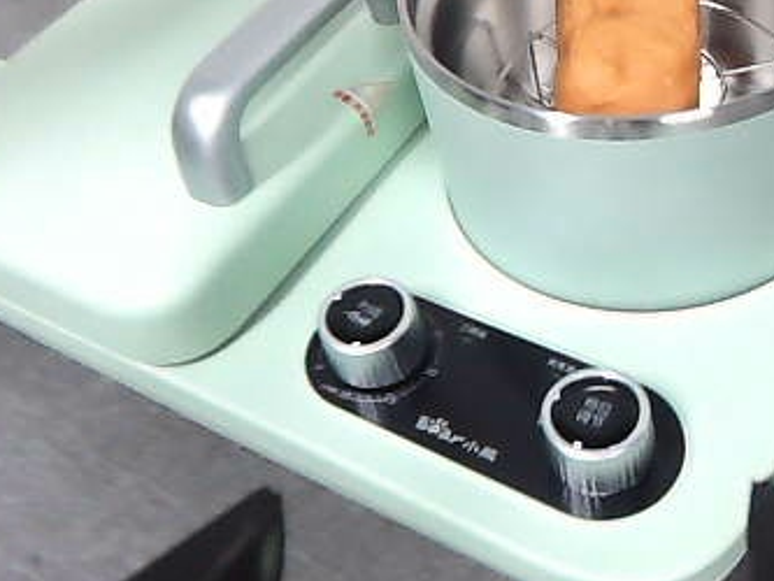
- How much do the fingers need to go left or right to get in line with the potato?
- Right: 3.6 cm.
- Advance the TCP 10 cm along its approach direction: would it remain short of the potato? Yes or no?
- Yes.
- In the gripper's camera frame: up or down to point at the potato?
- Up.
